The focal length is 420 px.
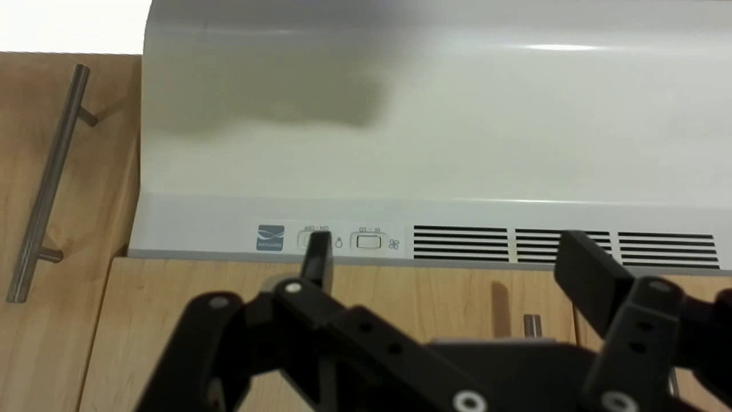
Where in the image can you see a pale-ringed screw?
(470, 401)

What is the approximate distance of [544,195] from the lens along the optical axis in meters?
0.37

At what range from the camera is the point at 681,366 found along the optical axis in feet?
0.38

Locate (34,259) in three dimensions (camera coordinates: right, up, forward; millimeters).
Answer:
(-256, -40, 322)

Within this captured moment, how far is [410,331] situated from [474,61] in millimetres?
205

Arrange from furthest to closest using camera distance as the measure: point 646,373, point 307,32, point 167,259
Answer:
point 167,259 → point 307,32 → point 646,373

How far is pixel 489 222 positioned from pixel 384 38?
18.6 cm

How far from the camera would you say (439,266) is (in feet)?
1.18

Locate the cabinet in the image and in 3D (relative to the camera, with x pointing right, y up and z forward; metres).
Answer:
(151, 297), at (-0.177, -0.074, 0.341)

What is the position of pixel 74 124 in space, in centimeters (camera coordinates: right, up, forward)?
(-25.3, 7.1, 36.0)

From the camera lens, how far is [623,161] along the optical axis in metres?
0.34

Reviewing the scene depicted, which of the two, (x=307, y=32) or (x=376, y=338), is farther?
(x=307, y=32)

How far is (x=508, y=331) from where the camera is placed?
331 mm

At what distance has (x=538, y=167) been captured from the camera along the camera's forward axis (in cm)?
34.4

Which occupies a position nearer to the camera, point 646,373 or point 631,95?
point 646,373

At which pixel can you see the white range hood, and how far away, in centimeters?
[486, 131], 31.7 centimeters

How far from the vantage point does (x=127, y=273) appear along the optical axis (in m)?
0.35

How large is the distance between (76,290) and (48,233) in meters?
0.06

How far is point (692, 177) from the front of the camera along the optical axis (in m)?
0.35

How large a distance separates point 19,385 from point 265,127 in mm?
273
